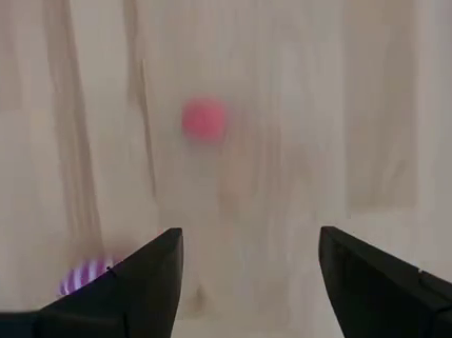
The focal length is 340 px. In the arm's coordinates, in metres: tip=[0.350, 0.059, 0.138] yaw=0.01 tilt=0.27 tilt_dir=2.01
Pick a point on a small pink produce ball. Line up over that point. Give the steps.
Small pink produce ball: at (205, 113)
Where the gripper would land: (254, 186)
Gap right in the image ≈ -0.035 m
Gap up in the image ≈ 0.052 m
Image right, in the arm's axes = (cos(yaw), sin(yaw)) = (cos(0.01), sin(0.01)) = (1.000, 0.010)
Image up, in the arm's axes = (-sin(yaw), cos(yaw)) = (-0.010, 1.000)
Move = gap right · image right + gap up · image up = -0.035 · (1.000, 0.010) + 0.052 · (-0.010, 1.000) = (-0.036, 0.052) m
Goal = tip + move = (0.350, 0.059) + (-0.036, 0.052) = (0.314, 0.111) m
Length of the move = √((-0.036)² + 0.052²) = 0.063 m
Lined up before moving (within 0.02 m)? 0.063 ≥ 0.02, so no
